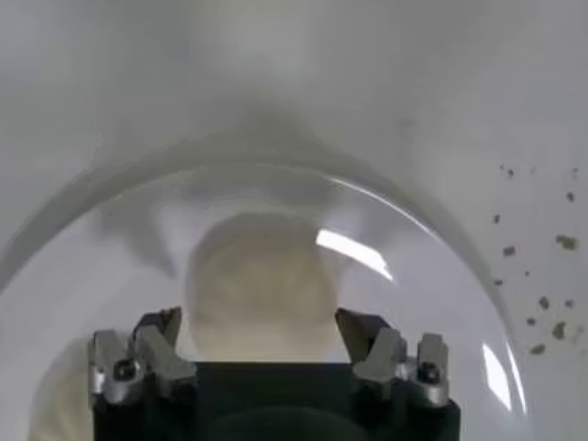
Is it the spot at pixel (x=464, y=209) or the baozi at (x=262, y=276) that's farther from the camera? The spot at pixel (x=464, y=209)
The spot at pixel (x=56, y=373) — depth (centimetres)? About 22.8cm
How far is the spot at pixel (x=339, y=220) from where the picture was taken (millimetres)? About 265mm
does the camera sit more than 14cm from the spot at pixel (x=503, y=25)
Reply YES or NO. YES
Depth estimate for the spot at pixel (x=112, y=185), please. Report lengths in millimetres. About 253mm
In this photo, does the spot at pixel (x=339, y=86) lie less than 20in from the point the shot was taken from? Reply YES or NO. YES
